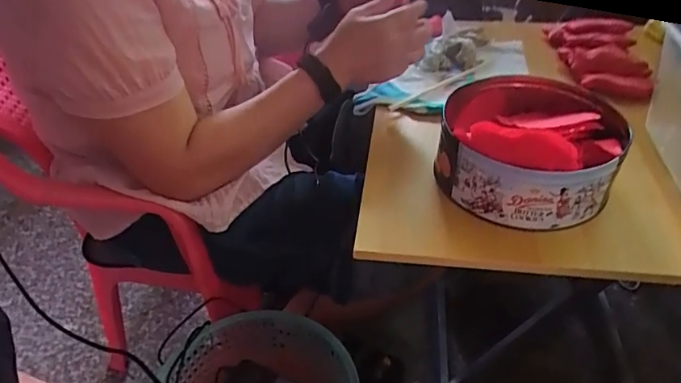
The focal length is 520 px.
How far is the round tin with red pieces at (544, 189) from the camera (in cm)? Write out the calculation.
Edges: (435, 154), (627, 154)
Physical size ≈ 20.5 cm
Apparent size = 627 - 435 = 192 px
Depth = focal length · physical size / apparent size = 520 · 20.5 / 192 = 55.5 cm
